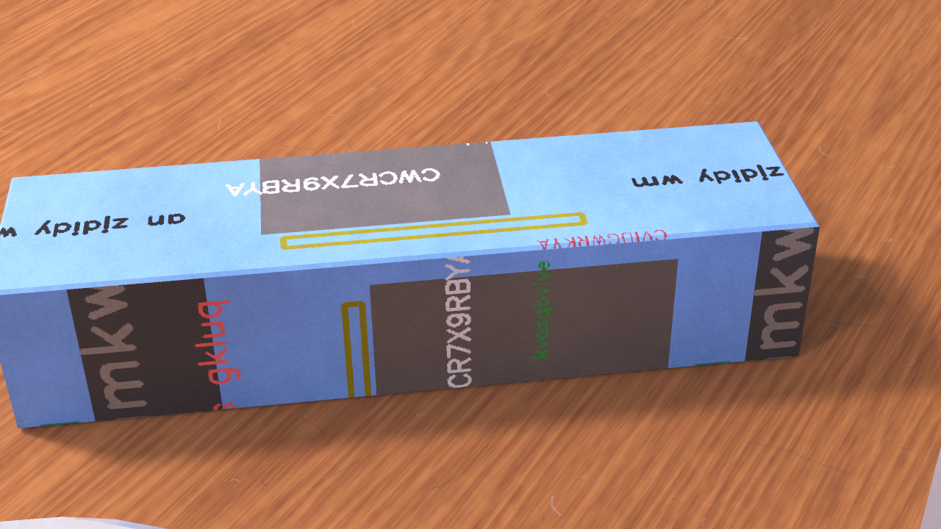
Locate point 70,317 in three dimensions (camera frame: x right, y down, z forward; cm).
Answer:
(-8.6, 1.1, 30.5)

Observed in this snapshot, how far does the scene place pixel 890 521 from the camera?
29.7 centimetres

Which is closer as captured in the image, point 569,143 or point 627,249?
point 627,249

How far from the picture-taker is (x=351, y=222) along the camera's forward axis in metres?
0.32

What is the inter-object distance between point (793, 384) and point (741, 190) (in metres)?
0.05

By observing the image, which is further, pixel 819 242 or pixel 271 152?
pixel 271 152

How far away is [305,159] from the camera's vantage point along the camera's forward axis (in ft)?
1.12

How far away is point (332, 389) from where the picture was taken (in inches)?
12.84

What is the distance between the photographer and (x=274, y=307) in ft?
1.02

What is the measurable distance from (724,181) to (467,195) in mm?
60

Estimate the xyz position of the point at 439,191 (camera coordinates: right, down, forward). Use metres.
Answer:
(-0.007, -0.017, 0.329)

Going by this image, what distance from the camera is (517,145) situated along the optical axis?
345mm

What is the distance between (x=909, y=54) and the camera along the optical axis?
1.523 ft

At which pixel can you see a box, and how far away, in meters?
[398, 271], 0.309 meters

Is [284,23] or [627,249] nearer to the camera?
[627,249]

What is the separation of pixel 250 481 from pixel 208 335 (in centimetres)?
3.3

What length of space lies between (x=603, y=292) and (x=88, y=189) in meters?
0.12

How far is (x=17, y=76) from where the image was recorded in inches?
18.00
